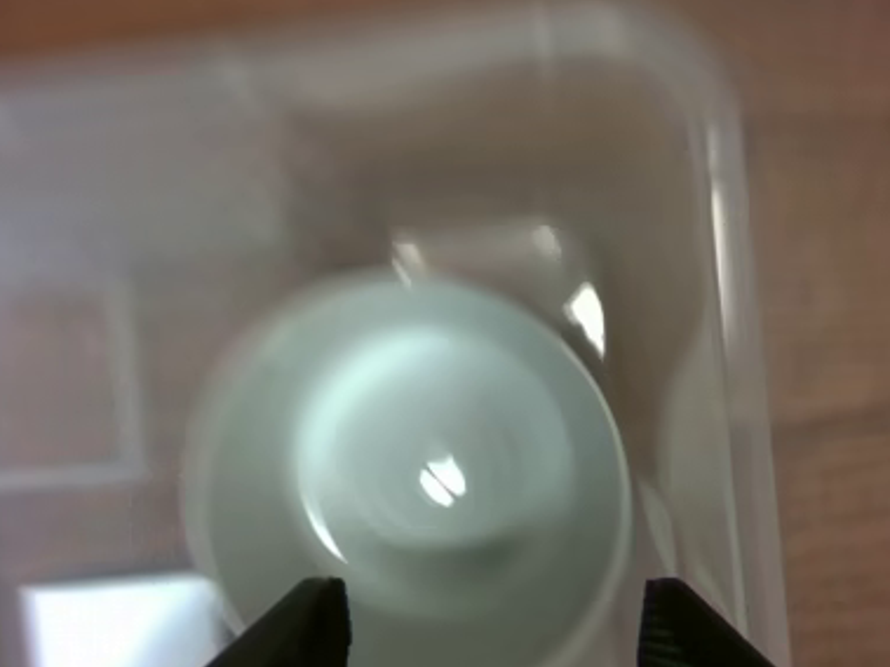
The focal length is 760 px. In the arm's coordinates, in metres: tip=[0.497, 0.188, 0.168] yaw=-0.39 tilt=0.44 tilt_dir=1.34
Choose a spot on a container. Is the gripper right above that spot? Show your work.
Container: pixel (24, 228)
Where the gripper would land: (517, 449)
Offset right in the picture ≈ -0.187 m
Offset up in the picture ≈ 0.080 m
Picture right, in the arm's axes = (cos(yaw), sin(yaw)) = (cos(-0.39), sin(-0.39)) = (0.925, -0.380)
Picture up, in the arm's axes = (-sin(yaw), cos(yaw)) = (0.380, 0.925)
Move = offset right · picture right + offset up · picture up = -0.187 · (0.925, -0.380) + 0.080 · (0.380, 0.925) = (-0.143, 0.145) m
Target = tip + move = (0.497, 0.188) + (-0.143, 0.145) = (0.354, 0.333) m
Length of the move = √((-0.143)² + 0.145²) = 0.204 m
Lined up (within 0.02 m)? 0.204 ≥ 0.02, so no
